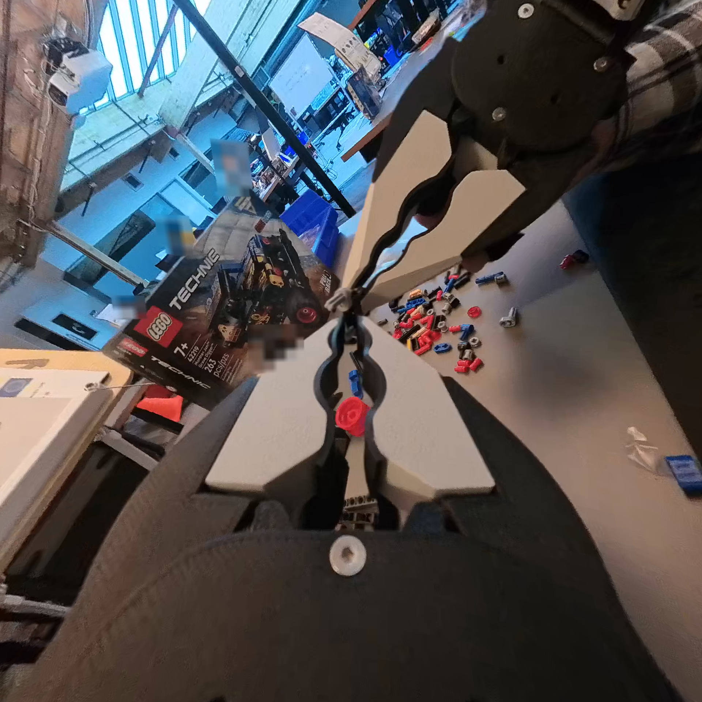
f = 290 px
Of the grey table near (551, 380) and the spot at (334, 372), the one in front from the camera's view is the spot at (334, 372).
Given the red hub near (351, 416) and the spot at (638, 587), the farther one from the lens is the red hub near (351, 416).
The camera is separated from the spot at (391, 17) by 273.9 centimeters.
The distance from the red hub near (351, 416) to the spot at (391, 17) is 403.2 centimeters.
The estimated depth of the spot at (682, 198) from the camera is 17.8 centimeters.
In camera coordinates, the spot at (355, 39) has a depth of 170.7 centimeters.
